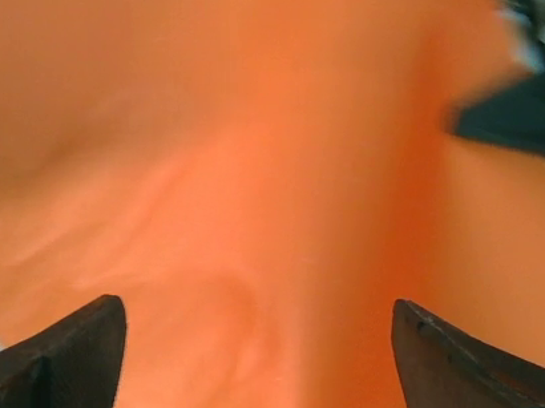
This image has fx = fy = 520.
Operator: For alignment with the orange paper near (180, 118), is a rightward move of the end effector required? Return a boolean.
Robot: false
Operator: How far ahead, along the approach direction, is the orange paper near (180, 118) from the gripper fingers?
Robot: 12.7 centimeters
